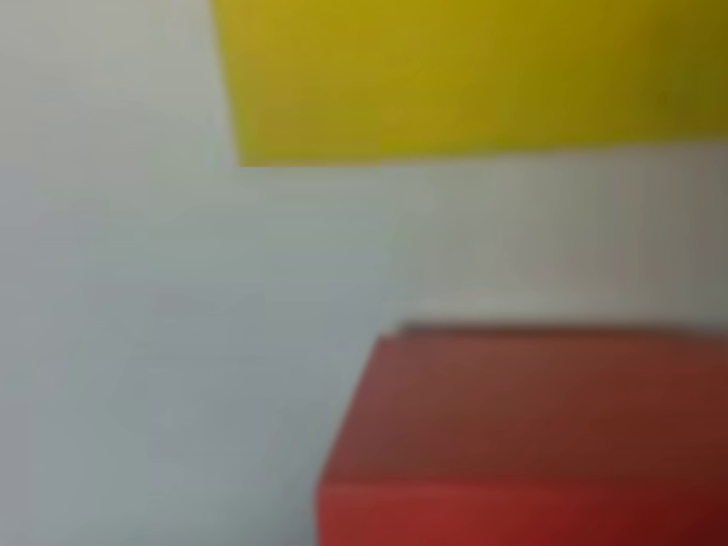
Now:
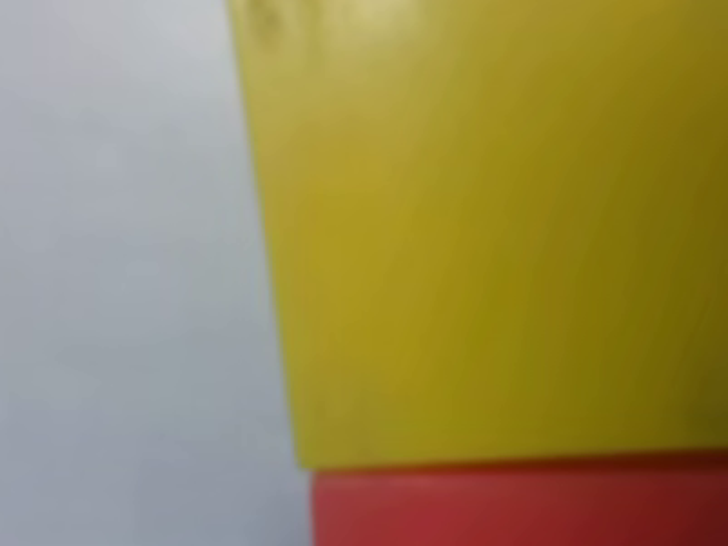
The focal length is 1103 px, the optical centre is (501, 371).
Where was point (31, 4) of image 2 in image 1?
out of view
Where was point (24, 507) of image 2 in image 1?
out of view
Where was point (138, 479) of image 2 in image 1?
[91, 131]
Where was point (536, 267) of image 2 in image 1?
out of view
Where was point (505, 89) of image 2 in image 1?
out of view
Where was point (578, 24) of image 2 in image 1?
out of view
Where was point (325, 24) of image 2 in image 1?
out of view
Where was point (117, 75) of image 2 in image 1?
out of view
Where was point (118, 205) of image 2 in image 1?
out of view
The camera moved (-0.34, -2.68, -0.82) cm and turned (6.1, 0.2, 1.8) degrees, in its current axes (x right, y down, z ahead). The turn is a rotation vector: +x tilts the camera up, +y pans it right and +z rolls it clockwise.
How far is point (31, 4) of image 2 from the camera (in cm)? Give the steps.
In image 1: out of view, so can't triangulate
Depth ≈ 12.9 cm
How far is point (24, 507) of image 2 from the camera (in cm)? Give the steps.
In image 1: out of view, so can't triangulate
Depth ≈ 14.4 cm
